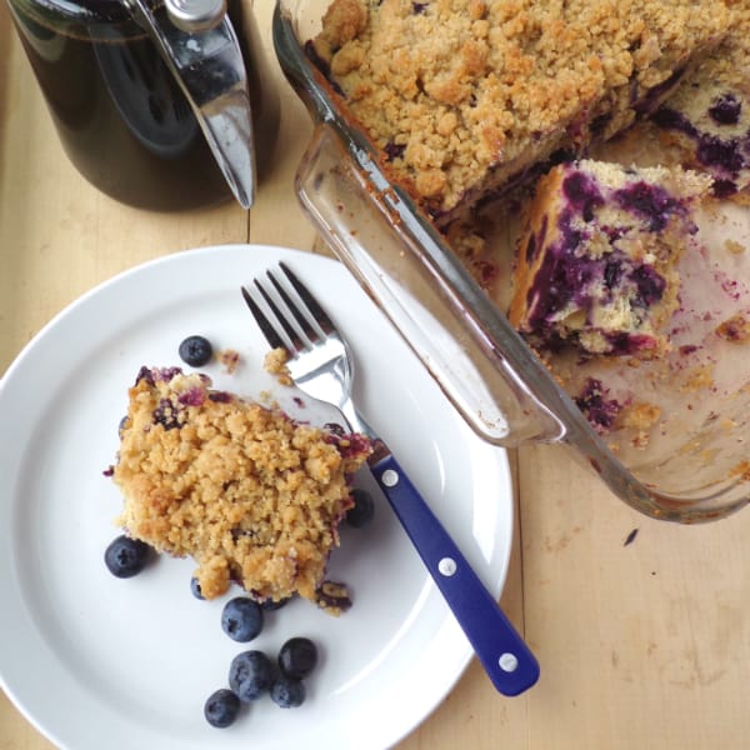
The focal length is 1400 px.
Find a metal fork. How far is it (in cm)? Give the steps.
Position in the image: (411, 510)
Edge pixels: (269, 274), (524, 690)
Size in pixels = sqrt((524 - 269)^2 + (690 - 274)^2) = 488 px
True size ≈ 19.1 cm
Depth = focal length * true size / size in pixels = 1400 * 19.1 / 488 = 54.8 cm
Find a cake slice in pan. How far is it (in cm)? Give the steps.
Position in the image: (604, 258)
Edge pixels: (549, 348), (659, 168)
Size in pixels = sqrt((659 - 549)^2 + (348 - 168)^2) = 211 px
True size ≈ 8.5 cm
Depth = focal length * true size / size in pixels = 1400 * 8.5 / 211 = 56.4 cm
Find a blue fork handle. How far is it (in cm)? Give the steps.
Position in the image: (460, 586)
Edge pixels: (380, 461), (525, 689)
Size in pixels = sqrt((525 - 380)^2 + (689 - 461)^2) = 270 px
True size ≈ 10.4 cm
Depth = focal length * true size / size in pixels = 1400 * 10.4 / 270 = 53.9 cm
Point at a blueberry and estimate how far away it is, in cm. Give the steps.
Position in the image: (250, 675)
Edge pixels: (244, 701), (258, 651)
Size in pixels = sqrt((258 - 244)^2 + (701 - 651)^2) = 52 px
True size ≈ 2.0 cm
Depth = focal length * true size / size in pixels = 1400 * 2.0 / 52 = 53.8 cm
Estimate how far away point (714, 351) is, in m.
0.594
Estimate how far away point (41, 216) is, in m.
0.602
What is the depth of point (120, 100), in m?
0.515
